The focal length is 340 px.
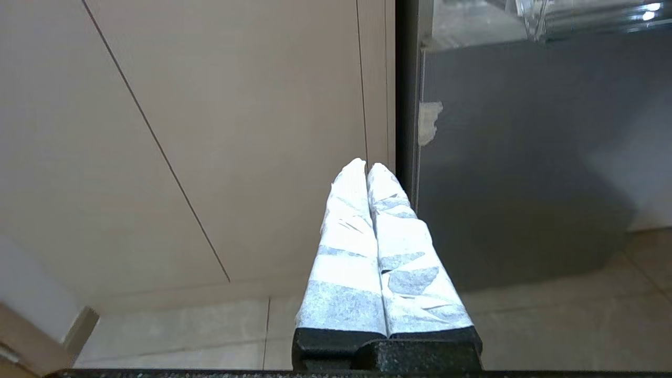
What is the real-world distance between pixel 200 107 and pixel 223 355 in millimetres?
738

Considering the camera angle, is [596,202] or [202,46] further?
[596,202]

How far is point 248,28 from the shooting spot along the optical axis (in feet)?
1.982

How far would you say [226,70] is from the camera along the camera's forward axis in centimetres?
64.9

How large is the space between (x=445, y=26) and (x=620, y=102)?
38.4cm

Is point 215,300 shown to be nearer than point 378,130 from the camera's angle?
No

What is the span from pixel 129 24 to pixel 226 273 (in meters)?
0.715

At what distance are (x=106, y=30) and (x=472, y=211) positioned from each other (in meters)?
0.838

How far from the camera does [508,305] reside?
105.4cm

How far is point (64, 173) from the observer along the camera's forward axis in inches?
30.31

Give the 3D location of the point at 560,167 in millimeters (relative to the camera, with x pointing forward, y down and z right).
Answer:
(766, -63, 504)

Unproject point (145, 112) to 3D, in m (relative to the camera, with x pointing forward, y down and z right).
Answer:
(0.689, -0.167, -0.387)

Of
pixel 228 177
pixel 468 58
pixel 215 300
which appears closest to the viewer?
pixel 468 58

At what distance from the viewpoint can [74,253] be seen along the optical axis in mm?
946

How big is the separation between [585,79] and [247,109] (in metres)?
0.649

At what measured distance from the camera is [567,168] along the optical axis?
0.770 metres

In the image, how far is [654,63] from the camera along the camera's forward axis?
62.2 cm

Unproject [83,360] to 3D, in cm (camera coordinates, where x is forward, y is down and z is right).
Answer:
(104.9, 50.9, -77.9)

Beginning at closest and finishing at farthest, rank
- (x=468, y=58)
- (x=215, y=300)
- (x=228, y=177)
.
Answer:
(x=468, y=58)
(x=228, y=177)
(x=215, y=300)

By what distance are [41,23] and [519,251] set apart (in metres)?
1.174

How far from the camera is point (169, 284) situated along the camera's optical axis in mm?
1072

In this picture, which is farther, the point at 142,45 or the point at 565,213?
the point at 565,213

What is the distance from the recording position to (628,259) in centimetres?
111.8
